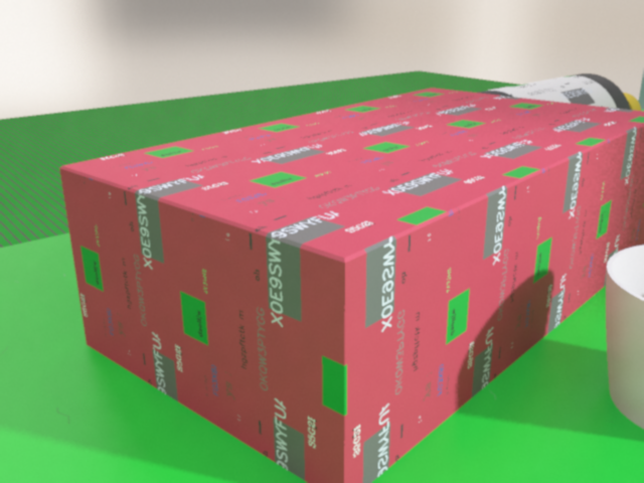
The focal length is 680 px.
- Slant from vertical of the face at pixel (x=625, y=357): 9 deg
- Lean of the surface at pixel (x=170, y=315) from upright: 0 deg
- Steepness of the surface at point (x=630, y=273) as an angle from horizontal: 84 deg
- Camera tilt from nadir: 69 deg
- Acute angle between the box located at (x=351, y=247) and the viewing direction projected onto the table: 42 deg
